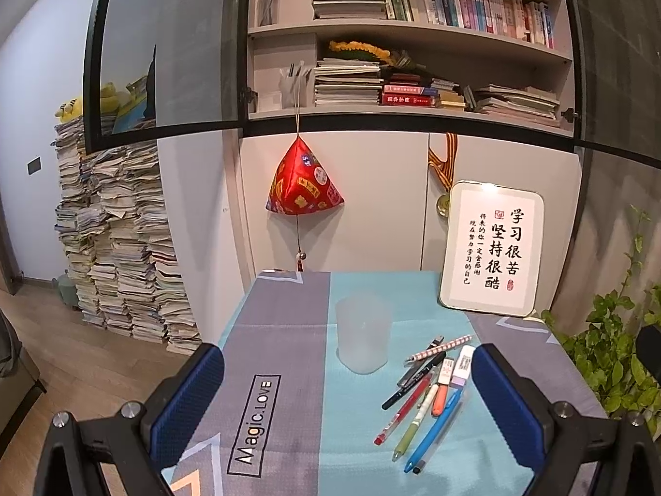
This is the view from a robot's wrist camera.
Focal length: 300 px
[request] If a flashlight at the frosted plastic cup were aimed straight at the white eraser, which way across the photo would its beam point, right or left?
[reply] right
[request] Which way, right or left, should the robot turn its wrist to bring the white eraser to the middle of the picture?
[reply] right
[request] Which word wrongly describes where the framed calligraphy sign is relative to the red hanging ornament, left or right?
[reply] left
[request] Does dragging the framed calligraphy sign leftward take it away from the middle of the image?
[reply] no
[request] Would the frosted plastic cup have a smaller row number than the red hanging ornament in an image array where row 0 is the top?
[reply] no
